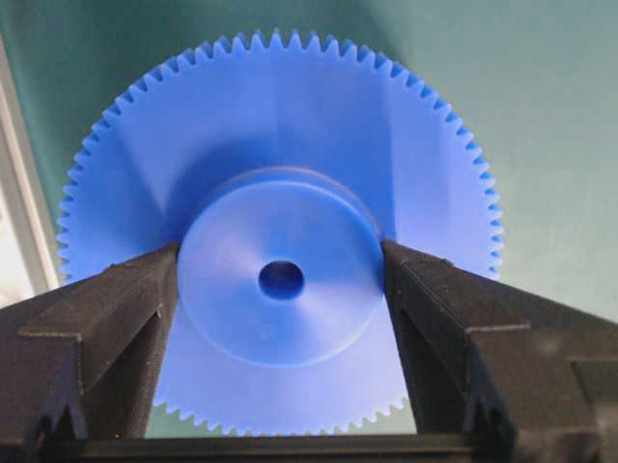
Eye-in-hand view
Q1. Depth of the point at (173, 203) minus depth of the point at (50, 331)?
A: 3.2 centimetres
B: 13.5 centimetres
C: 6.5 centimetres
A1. C: 6.5 centimetres

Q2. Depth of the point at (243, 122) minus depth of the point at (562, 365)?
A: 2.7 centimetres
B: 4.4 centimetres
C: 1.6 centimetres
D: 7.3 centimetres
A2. D: 7.3 centimetres

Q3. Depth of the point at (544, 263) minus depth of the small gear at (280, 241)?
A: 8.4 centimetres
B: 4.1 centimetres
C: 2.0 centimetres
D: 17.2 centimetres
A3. A: 8.4 centimetres

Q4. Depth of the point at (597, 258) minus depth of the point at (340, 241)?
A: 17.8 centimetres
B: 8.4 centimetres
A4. B: 8.4 centimetres

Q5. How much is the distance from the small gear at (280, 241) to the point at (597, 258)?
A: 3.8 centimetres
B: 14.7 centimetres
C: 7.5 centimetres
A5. B: 14.7 centimetres

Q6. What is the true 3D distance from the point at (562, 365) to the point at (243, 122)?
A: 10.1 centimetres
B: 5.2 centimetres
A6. A: 10.1 centimetres

